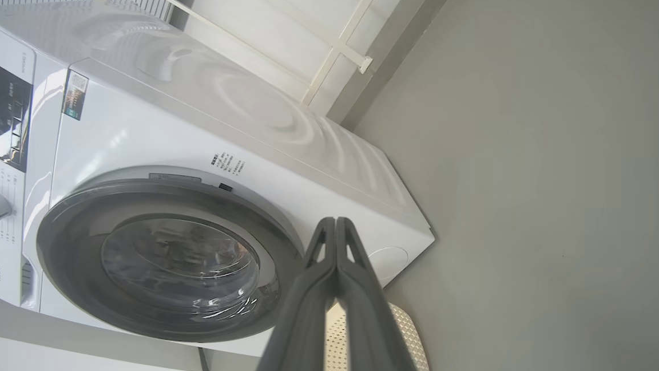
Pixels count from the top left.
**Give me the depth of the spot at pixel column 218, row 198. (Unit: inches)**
about 15.5 inches

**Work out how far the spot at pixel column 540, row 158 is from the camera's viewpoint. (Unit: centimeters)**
about 46.6 centimeters

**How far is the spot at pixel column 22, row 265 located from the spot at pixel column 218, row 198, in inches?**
about 17.0 inches

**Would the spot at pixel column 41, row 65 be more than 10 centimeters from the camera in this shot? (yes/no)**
yes

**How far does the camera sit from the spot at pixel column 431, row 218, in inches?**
about 24.9 inches

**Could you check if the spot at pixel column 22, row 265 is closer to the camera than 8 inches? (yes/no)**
no

